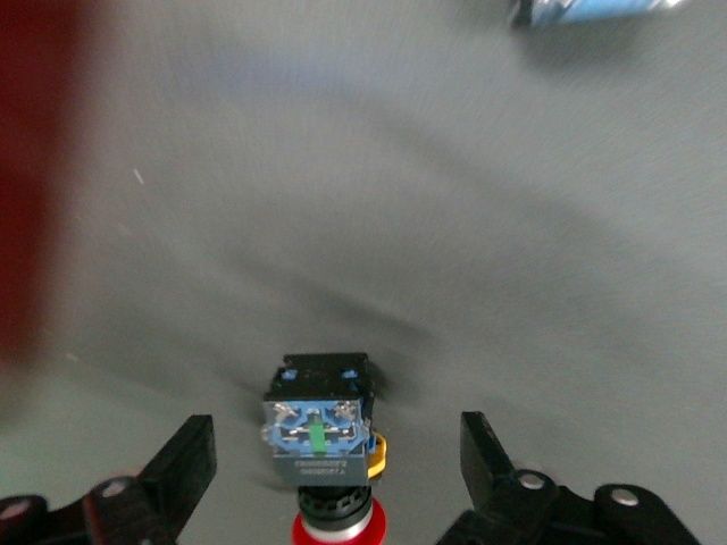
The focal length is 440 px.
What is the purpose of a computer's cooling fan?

To remove excess heat

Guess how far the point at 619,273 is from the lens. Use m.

0.145

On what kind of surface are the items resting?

A plain grey surface

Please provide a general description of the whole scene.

An electrical push-button switch with a black and blue contact block, a yellow tab and a red end lies between two black gripper fingers on a plain grey surface. A blurred red shape occupies the left edge, and part of a light blue object with a dark end is visible at the upper right.

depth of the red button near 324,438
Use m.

0.138

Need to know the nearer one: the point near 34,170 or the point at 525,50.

point at 525,50

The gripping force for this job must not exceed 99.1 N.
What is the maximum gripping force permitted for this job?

The maximum permitted gripping force is 99.1 N.

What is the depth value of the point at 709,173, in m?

0.131

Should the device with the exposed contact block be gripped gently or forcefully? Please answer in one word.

Gently

